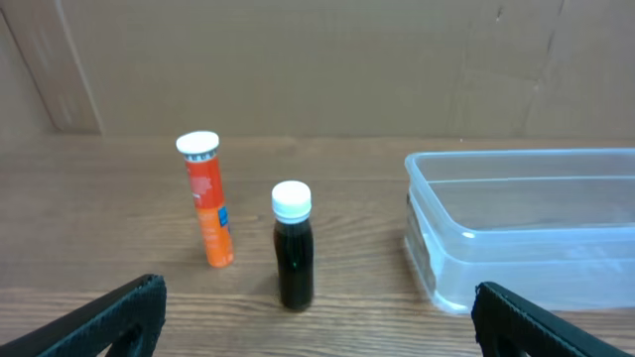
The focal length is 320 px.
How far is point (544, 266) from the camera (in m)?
0.249
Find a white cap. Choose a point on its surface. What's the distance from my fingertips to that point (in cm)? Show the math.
Where the fingertips would meet: pixel (315, 293), depth ~ 9.5 cm
White cap: pixel (292, 191), depth ~ 24.5 cm
Forward = object depth - fingertip depth = 24.5 - 9.5 = 15.0 cm
Right of the fingertips ~ -1.9 cm
Down from the fingertips ~ -2.4 cm
Straight-line distance = sqrt(forward**2 + right**2 + down**2) = sqrt(15.0**2 + (-1.9)**2 + (-2.4)**2) = 15.3 cm
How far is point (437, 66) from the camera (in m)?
0.563
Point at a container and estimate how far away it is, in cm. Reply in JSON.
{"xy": [521, 213], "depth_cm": 37.6}
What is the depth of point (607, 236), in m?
0.230
